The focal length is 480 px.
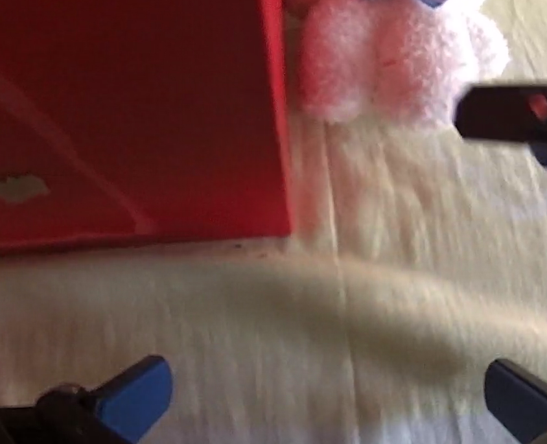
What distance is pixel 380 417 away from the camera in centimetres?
14.1

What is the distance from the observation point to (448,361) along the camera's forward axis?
5.68 inches

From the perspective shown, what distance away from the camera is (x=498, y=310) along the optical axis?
14.9 centimetres

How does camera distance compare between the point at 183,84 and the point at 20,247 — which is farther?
the point at 20,247

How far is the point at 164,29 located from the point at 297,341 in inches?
4.28

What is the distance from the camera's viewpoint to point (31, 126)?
0.319 ft

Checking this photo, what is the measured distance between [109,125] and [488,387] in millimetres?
120

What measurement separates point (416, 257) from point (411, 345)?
0.102 ft

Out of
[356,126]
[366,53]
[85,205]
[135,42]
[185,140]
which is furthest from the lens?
[356,126]

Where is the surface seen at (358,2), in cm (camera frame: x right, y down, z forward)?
(2.9, -8.0, 15.9)

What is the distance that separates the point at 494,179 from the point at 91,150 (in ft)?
0.47

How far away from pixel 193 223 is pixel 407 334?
0.08m

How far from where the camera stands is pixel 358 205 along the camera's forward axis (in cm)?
17.0

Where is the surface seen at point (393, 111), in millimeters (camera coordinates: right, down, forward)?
(40, -38, 158)

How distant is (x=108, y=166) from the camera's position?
11.7 centimetres

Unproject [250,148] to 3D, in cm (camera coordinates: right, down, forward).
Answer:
(-0.6, -1.8, 11.5)

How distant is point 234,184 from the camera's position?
0.13 m

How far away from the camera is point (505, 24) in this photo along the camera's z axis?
0.20m

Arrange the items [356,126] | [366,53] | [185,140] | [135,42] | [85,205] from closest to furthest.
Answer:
[135,42]
[185,140]
[85,205]
[366,53]
[356,126]

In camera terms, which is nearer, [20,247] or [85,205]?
[85,205]

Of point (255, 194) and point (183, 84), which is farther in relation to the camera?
point (255, 194)

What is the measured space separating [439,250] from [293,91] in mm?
86

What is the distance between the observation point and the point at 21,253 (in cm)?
17.2
